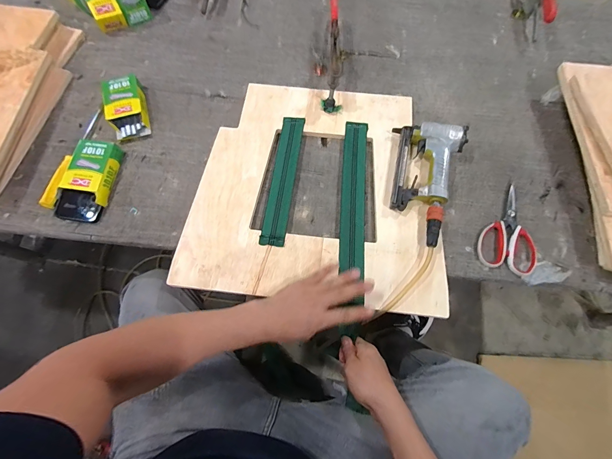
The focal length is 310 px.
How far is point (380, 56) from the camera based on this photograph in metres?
0.746

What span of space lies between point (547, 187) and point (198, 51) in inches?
32.89

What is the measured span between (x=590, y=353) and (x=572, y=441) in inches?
10.87

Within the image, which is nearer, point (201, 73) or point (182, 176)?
point (182, 176)

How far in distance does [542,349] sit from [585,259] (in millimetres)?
610

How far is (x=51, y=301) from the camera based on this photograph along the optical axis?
105.8cm

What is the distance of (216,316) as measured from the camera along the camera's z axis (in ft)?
1.429

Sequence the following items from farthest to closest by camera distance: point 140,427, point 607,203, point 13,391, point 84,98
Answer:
point 84,98 → point 607,203 → point 140,427 → point 13,391

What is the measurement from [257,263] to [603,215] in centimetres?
62.5

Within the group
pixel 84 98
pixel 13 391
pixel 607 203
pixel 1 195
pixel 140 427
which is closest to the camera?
pixel 13 391

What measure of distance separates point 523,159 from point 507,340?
0.670m

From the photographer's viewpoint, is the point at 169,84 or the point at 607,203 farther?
the point at 169,84

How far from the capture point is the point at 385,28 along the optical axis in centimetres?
76.8

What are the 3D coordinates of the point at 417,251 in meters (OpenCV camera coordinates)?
(0.202, 0.040, 0.554)

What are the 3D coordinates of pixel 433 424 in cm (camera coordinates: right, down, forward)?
(18.7, 28.6, 44.8)

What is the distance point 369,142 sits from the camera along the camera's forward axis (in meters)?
0.645

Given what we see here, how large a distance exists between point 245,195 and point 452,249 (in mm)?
408

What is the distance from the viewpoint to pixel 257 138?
65.1cm

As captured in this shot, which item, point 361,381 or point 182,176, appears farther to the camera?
point 182,176

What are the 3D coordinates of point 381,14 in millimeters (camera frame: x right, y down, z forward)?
(193, -552, 784)

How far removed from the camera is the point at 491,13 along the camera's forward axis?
79.7cm

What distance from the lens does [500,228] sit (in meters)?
0.577

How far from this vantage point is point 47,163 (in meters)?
0.636
